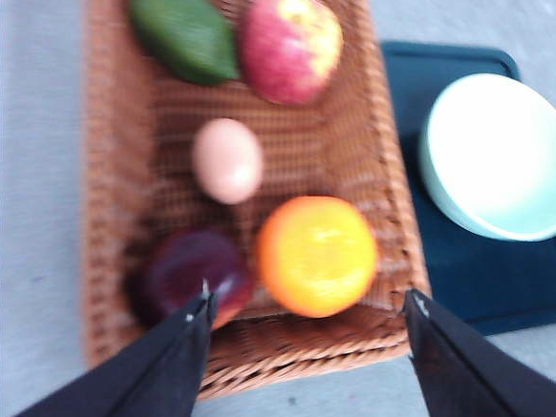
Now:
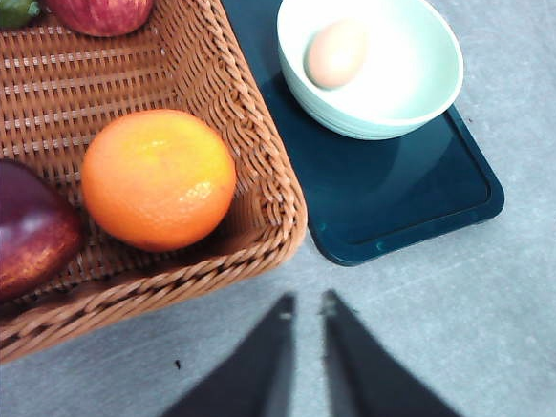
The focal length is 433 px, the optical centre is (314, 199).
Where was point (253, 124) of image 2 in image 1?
[397, 220]
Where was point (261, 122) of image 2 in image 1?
[405, 220]
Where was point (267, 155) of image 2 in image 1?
[405, 250]
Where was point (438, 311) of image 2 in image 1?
hidden
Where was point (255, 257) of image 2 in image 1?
[386, 344]
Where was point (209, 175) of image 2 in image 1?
[363, 267]
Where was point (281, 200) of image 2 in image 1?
hidden
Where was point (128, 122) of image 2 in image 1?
[307, 209]
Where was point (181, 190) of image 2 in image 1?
[341, 278]
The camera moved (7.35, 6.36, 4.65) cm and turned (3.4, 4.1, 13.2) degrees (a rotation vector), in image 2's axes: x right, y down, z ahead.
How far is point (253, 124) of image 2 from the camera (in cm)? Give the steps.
Same point in image 1: (397, 220)
Lens distortion: small
Without the rotation = (397, 220) rotated by (-3.4, -4.1, -13.2) degrees = (371, 229)
Shift in x = 371 − 253 = 118 px
Pixels from centre = 371 − 314 = 57 px
Depth = (focal length × move right − pixels from centre × move ahead) / shift = (433 × 7.35 − 57 × 4.65) / 118 = (3182.55 − 265.05) / 118 = 2917.5 / 118 = 24.7 cm
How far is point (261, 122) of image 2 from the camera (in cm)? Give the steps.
Same point in image 1: (405, 220)
Lens distortion: small
Without the rotation = (405, 220) rotated by (-3.4, -4.1, -13.2) degrees = (379, 228)
Shift in x = 379 − 261 = 118 px
Pixels from centre = 379 − 314 = 65 px
Depth = (focal length × move right − pixels from centre × move ahead) / shift = (433 × 7.35 − 65 × 4.65) / 118 = (3182.55 − 302.25) / 118 = 2880.3 / 118 = 24.4 cm
